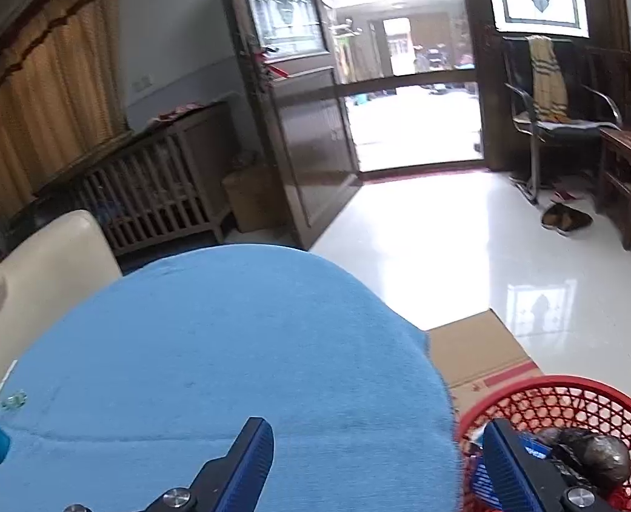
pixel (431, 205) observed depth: 2.06 m
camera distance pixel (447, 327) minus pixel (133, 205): -1.60 m
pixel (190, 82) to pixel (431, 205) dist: 1.88 m
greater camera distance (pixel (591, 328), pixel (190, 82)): Pixel (190, 82)
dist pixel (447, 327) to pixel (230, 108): 2.30 m
